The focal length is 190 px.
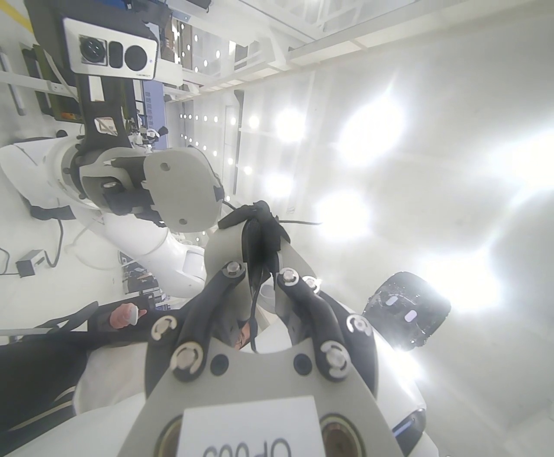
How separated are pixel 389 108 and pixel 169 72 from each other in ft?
17.59

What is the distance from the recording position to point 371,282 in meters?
3.47

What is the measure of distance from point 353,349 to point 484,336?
12.529 ft

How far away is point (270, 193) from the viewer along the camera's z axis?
5256mm

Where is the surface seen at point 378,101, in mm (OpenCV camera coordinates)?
(1835, -2058, 3174)

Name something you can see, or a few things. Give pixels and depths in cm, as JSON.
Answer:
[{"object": "black strap", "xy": [259, 241], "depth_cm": 12.3}]

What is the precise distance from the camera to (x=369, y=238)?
3418mm

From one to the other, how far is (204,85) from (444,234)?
6.79m

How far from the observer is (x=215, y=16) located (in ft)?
13.98

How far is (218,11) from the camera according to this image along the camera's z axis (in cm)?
419.0

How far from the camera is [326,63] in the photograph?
3.83 metres

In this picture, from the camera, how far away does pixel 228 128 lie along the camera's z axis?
239.24 inches

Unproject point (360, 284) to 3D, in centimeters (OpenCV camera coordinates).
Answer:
(177.8, 108.3, 363.8)

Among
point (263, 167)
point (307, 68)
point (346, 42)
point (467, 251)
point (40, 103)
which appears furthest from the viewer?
point (263, 167)

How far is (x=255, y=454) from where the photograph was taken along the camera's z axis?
4.5 centimetres

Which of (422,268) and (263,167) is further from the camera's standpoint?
(263,167)

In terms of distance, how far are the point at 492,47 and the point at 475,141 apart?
1.01 meters

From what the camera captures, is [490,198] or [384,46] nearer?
[490,198]
